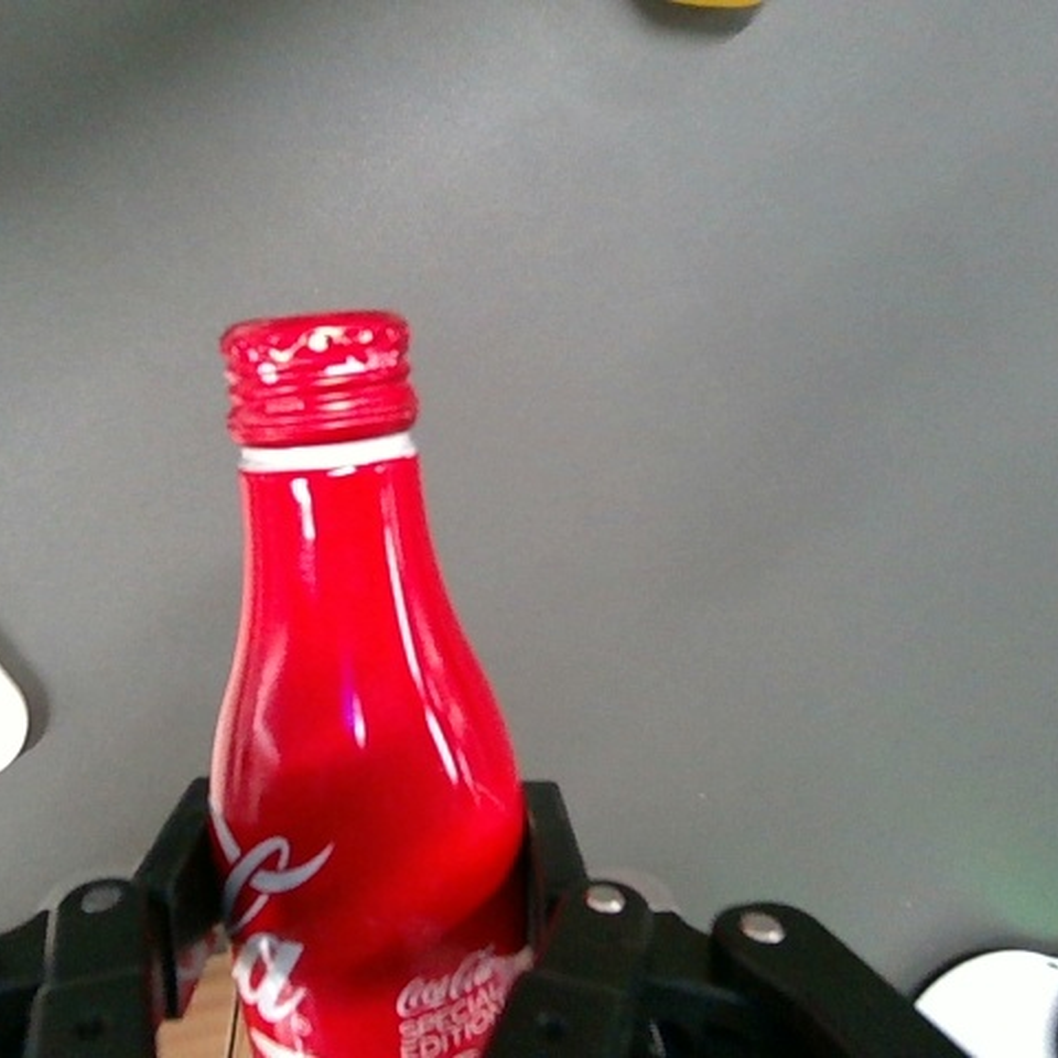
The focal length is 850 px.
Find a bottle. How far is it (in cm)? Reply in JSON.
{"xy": [366, 781], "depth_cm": 11.2}
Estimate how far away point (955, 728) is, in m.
0.54
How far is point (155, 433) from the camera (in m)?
0.44
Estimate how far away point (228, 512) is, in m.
0.45
